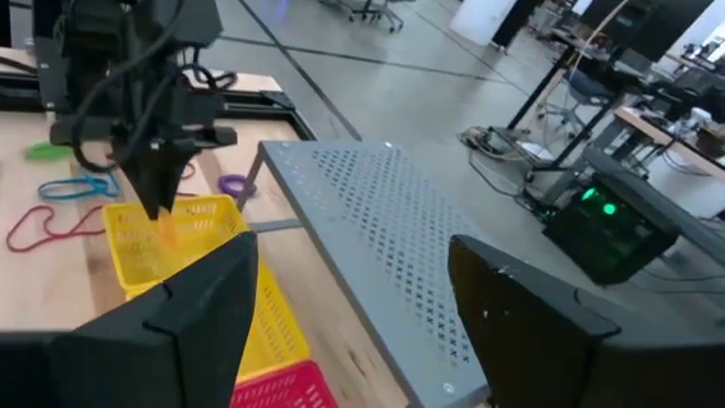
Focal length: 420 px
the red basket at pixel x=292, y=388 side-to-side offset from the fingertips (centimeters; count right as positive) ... -3.5
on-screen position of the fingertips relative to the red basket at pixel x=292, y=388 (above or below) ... above
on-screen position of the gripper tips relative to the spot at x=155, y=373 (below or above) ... above
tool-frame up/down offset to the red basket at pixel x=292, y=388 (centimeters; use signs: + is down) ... 27.6
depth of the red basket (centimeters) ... 40.3
